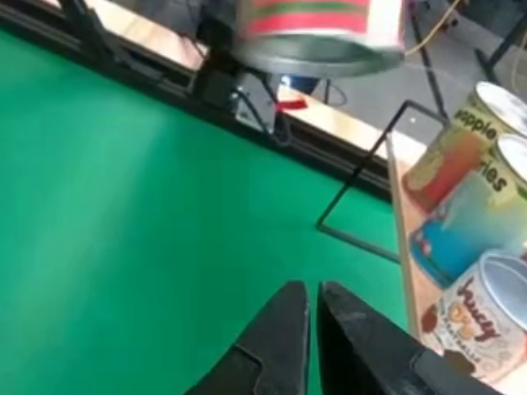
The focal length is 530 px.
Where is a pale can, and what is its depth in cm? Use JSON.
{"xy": [514, 199], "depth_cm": 32.4}
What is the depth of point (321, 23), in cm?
19.3
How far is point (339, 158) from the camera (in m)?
0.734
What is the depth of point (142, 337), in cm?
42.0
